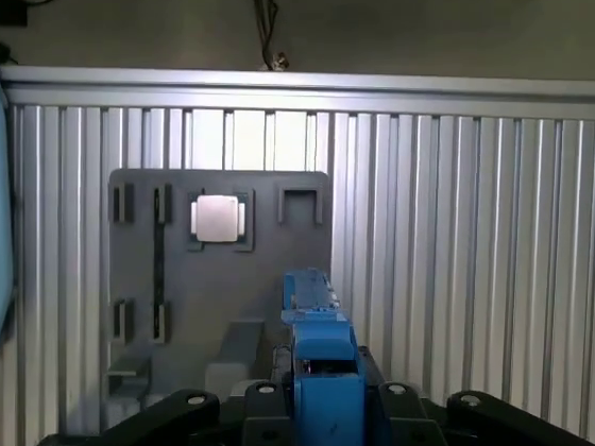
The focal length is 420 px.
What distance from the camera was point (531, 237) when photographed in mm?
408

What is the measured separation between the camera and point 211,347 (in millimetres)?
397

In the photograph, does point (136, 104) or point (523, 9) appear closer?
point (136, 104)

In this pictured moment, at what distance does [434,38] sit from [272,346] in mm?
1140

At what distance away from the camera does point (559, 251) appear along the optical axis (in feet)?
1.341

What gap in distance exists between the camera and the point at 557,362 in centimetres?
40.9

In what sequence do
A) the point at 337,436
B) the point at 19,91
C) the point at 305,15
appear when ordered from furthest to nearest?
the point at 305,15 > the point at 19,91 > the point at 337,436

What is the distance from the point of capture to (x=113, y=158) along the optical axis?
39.2 cm

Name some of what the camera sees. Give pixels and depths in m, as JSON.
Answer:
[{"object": "fixture plate", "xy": [217, 288], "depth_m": 0.394}, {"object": "chip", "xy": [217, 219], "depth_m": 0.378}, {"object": "tabletop", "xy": [481, 236], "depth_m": 0.406}]

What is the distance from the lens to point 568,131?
16.07 inches

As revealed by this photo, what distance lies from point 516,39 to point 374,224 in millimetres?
1154

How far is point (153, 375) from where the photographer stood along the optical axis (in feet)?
1.294

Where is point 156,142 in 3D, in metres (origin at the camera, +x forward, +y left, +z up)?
(0.393, 0.133, 0.076)

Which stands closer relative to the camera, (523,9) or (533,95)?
(533,95)

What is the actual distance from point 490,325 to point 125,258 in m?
0.356

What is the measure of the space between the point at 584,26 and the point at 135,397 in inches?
60.26

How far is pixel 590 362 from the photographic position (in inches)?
16.22

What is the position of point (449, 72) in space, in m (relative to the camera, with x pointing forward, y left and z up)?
(1.232, -0.446, 0.440)
